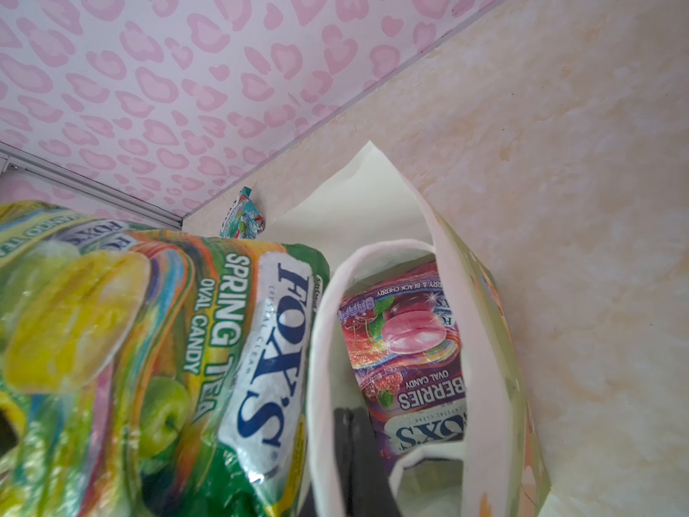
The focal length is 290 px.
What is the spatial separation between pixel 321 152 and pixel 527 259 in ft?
1.41

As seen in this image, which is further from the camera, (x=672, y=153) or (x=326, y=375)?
(x=672, y=153)

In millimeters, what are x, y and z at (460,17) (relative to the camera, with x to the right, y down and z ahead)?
(198, -385, 493)

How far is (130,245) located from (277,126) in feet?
2.05

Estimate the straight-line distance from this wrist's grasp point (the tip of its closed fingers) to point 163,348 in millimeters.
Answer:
67

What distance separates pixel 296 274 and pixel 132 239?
0.223ft

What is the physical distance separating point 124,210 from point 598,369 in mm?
1082

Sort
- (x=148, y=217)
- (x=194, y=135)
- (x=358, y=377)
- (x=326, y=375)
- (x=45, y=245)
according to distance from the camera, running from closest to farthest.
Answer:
(x=326, y=375) < (x=45, y=245) < (x=358, y=377) < (x=194, y=135) < (x=148, y=217)

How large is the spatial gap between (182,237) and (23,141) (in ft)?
2.90

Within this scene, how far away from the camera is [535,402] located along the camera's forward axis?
0.964 feet

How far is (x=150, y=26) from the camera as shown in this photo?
1.585 ft

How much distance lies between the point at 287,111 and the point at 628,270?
0.62 metres

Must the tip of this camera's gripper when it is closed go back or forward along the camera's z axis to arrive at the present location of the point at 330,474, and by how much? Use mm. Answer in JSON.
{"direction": "back", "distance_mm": 28}

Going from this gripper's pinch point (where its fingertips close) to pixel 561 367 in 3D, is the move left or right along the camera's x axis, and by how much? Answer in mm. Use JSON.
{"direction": "right", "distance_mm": 220}

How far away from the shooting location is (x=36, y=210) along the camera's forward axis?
11.8 cm

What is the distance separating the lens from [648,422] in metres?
0.25

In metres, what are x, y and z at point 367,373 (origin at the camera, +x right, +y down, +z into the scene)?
(0.020, 0.090, 0.241)

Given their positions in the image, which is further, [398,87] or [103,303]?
[398,87]

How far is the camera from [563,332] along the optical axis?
0.972 ft

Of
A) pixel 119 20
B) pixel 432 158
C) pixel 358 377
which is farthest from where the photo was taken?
pixel 119 20

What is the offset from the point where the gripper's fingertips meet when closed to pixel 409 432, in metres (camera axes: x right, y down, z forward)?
(0.052, 0.079, 0.135)

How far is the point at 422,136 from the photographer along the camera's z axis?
1.524 ft

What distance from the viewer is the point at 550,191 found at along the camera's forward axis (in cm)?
33.7

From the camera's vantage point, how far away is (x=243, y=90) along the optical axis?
0.59 m

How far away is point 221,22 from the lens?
48.5 centimetres

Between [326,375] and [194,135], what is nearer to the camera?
[326,375]

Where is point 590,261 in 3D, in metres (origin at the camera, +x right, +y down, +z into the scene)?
(0.256, 0.003, 0.298)
